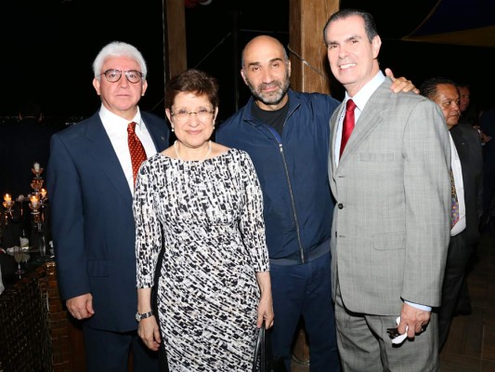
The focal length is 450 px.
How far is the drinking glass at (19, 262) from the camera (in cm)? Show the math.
Opposite edges: (16, 246), (20, 278)
Real span: about 18.4 cm
Span in pixels = sqrt((20 - 16)^2 + (278 - 246)^2) = 32 px
Depth = focal length * real span / span in pixels = 450 * 18.4 / 32 = 258.8 cm
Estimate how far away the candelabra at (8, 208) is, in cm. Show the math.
Opposite edges: (6, 193), (6, 224)
Real span: about 19.3 cm
Span in pixels = 224 - 193 = 31 px
Depth = focal length * real span / span in pixels = 450 * 19.3 / 31 = 280.2 cm
